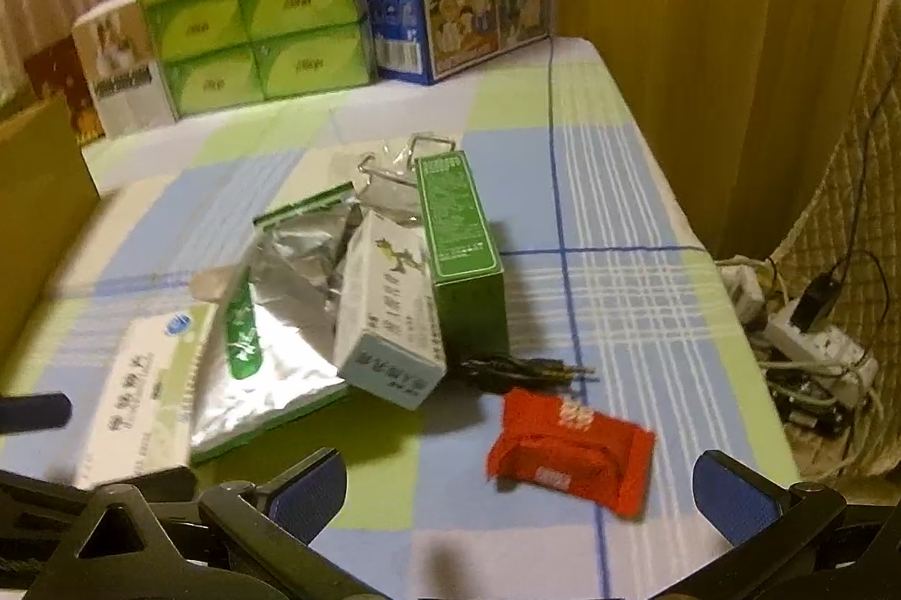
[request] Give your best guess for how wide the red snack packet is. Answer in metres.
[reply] I'd estimate 0.034 m.
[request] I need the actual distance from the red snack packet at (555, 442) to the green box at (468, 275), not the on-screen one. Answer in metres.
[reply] Somewhere around 0.078 m.
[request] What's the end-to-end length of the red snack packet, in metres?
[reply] Roughly 0.060 m at its longest.
